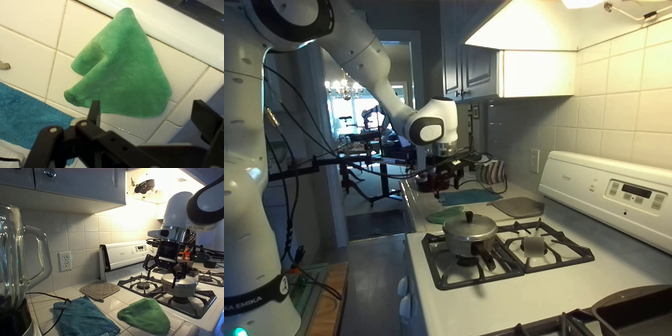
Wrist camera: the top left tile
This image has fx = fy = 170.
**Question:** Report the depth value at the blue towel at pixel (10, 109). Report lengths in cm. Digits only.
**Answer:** 35.9

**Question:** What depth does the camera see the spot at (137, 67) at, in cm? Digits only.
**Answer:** 26.3

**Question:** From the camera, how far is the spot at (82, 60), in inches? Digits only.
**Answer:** 10.4

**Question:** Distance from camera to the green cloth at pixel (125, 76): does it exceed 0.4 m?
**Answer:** no

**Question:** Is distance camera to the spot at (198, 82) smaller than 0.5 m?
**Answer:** yes

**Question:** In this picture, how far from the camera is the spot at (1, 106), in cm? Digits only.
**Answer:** 35.1

